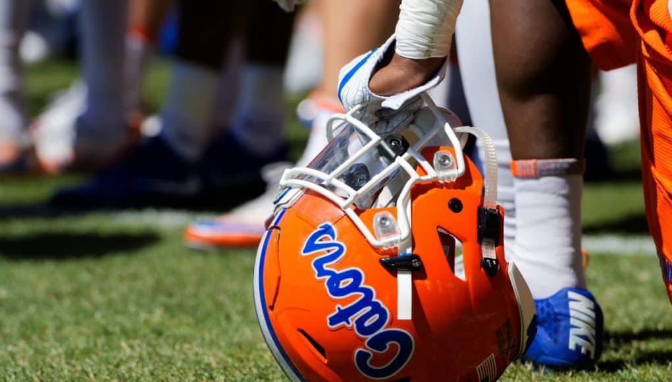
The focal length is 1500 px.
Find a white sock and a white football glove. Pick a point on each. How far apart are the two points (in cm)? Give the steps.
White sock: at (548, 224), depth ~ 178.8 cm
White football glove: at (376, 103), depth ~ 159.6 cm
Offset across the image ~ 24.9 cm
Depth offset = 178.8 - 159.6 = 19.2 cm
Distance = sqrt(offset across the image**2 + depth offset**2) = sqrt(24.9**2 + 19.2**2) = 31.4 cm
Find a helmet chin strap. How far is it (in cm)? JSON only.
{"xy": [405, 284], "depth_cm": 152.5}
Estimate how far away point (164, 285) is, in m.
2.404
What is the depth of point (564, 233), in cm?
178.9
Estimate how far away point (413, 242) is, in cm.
153.7
